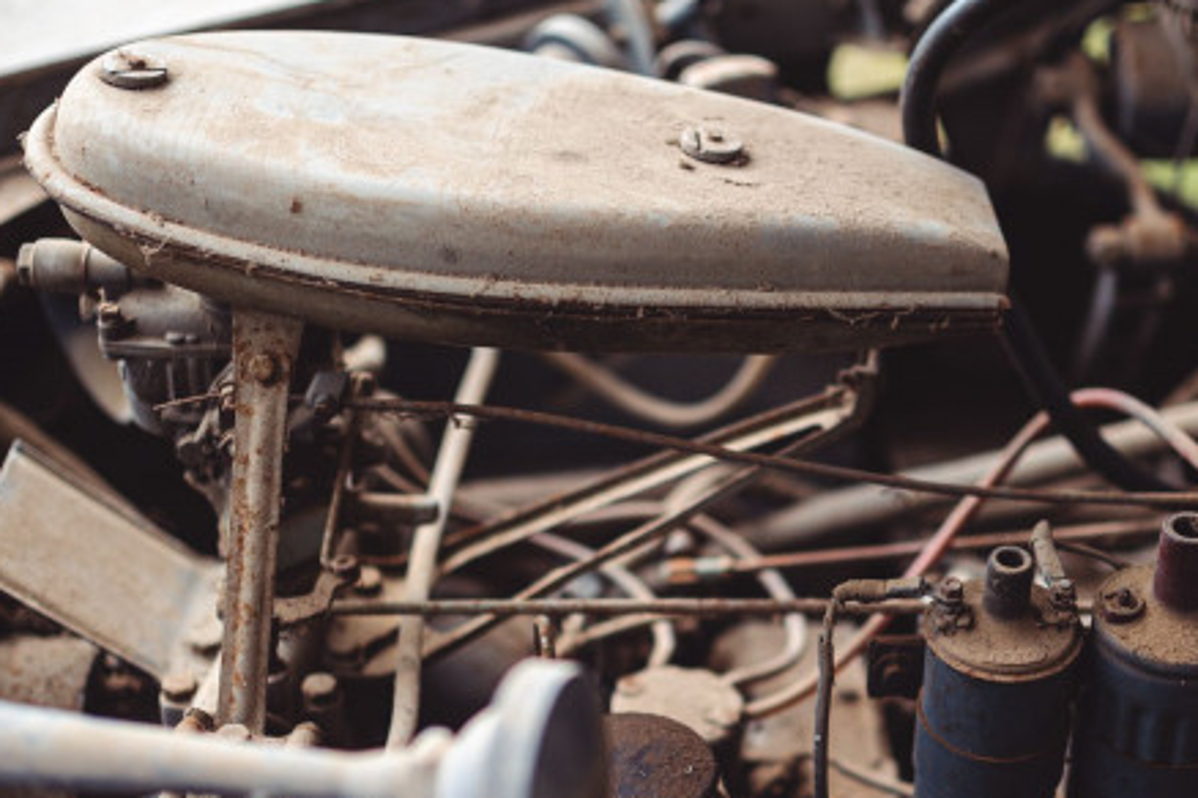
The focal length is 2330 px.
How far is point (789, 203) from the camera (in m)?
0.894
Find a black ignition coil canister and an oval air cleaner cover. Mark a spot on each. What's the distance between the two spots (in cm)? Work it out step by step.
Black ignition coil canister: at (1163, 711), depth ≈ 85.0 cm
Oval air cleaner cover: at (512, 198), depth ≈ 86.2 cm
Offset in the image plane ≈ 30.5 cm
Depth offset = 86.2 − 85.0 = 1.2 cm
Total distance = √(offset in the image plane² + depth offset²) = √(30.5² + 1.2²) = 30.5 cm
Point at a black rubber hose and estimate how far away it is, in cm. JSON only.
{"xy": [975, 23], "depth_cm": 96.1}
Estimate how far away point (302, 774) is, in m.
0.644
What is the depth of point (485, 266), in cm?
85.8
